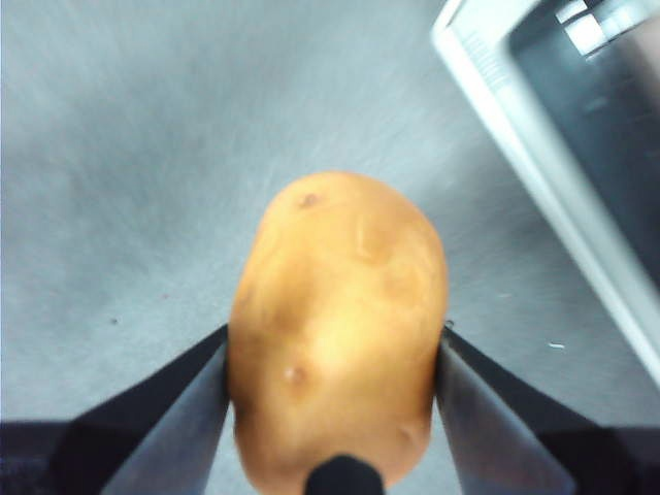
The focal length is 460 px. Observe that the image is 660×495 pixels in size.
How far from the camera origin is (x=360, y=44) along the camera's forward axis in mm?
333

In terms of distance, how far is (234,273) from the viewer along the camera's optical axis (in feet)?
1.047

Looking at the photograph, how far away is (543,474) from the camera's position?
0.076 m

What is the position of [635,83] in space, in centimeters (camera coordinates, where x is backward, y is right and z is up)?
(-22.2, 14.2, 7.8)

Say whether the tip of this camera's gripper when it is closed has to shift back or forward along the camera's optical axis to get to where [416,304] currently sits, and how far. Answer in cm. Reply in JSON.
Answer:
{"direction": "back", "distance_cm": 3.1}

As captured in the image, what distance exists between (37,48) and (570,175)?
357 mm

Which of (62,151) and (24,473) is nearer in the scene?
(24,473)

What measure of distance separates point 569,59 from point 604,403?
247mm

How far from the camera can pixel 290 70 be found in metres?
0.328

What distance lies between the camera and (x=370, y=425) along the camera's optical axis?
3.81 inches

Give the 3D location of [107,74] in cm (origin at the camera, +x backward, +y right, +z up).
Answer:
(-31.4, -15.5, 11.5)

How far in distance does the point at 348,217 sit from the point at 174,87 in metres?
0.261

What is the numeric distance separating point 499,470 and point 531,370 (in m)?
0.275

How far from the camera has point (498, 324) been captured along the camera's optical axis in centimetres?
33.7

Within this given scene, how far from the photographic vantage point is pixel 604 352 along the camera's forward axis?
345 millimetres

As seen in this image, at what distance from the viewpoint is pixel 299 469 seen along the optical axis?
0.091 m

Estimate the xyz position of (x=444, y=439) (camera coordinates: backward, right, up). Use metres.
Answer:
(-0.331, 0.076, -0.137)

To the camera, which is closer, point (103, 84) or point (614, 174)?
point (614, 174)

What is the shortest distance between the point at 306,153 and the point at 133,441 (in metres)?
0.272

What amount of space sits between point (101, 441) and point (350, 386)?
1.79 inches

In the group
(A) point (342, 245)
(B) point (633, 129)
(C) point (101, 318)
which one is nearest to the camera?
(A) point (342, 245)

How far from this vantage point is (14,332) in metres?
0.304

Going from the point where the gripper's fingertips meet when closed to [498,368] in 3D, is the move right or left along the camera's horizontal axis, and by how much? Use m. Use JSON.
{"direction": "right", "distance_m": 0.037}

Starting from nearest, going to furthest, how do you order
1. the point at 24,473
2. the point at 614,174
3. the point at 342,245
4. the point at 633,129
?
the point at 24,473 → the point at 342,245 → the point at 633,129 → the point at 614,174

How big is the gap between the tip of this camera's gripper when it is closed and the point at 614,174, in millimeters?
211

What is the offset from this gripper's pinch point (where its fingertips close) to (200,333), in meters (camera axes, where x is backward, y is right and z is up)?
(-0.182, -0.093, -0.034)

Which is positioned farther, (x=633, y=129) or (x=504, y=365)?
(x=504, y=365)
